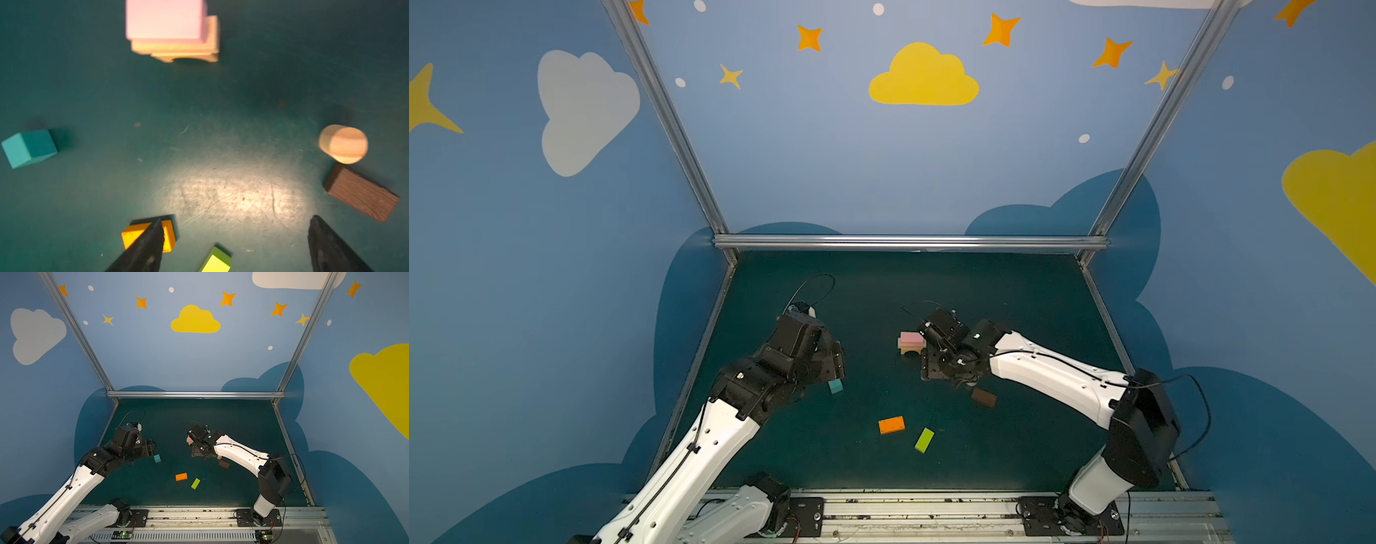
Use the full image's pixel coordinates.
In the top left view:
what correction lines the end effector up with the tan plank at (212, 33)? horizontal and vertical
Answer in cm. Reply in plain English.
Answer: That's 1.3 cm left and 8.4 cm up.
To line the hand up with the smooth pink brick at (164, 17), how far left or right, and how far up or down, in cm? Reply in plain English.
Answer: Shift 5.1 cm left and 9.4 cm up.
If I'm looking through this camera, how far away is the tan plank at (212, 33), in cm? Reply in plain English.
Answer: 15.1 cm from the camera.
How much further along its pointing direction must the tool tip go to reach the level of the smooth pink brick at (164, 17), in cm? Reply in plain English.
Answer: Roughly 10.4 cm.
